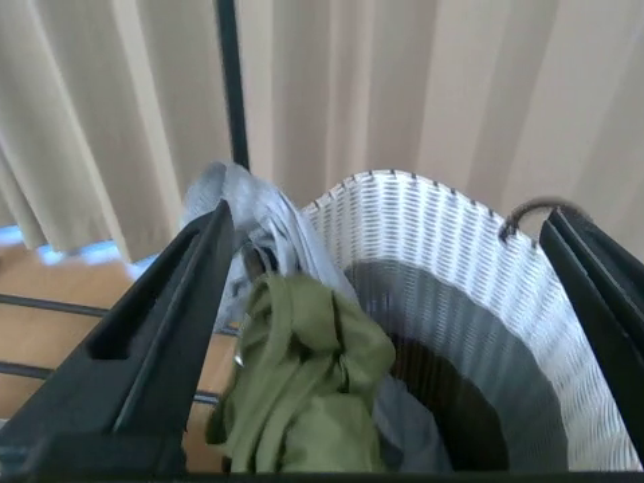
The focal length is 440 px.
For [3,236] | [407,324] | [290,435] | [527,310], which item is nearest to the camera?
[290,435]

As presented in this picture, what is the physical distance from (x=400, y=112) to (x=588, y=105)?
0.309 meters

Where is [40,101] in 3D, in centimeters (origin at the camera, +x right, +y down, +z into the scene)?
(-50.0, -25.1, 82.2)

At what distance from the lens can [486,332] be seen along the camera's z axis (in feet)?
1.829

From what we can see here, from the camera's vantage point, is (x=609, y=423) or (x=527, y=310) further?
(x=527, y=310)

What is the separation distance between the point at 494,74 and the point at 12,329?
1018 millimetres

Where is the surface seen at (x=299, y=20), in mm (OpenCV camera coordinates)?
(-30, -320, 637)

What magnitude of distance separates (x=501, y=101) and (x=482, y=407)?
0.484 m

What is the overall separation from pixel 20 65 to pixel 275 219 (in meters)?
0.667

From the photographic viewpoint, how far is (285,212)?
0.395m

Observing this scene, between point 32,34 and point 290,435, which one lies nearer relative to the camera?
point 290,435

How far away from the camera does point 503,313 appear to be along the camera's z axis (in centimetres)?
52.0

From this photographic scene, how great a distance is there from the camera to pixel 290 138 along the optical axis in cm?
77.3

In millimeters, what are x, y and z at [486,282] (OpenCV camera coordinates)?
(211, 52, 542)

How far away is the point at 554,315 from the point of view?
17.17 inches

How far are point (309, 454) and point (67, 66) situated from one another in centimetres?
71.5

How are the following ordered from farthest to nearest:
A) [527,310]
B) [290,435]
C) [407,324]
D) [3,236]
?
[3,236]
[407,324]
[527,310]
[290,435]

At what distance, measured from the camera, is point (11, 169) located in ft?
3.006

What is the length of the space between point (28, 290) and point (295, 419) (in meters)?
0.913

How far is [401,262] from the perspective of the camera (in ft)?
2.161

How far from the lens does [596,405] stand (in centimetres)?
38.0

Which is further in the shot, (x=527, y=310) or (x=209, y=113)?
(x=209, y=113)

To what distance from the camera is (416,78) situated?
69.1cm
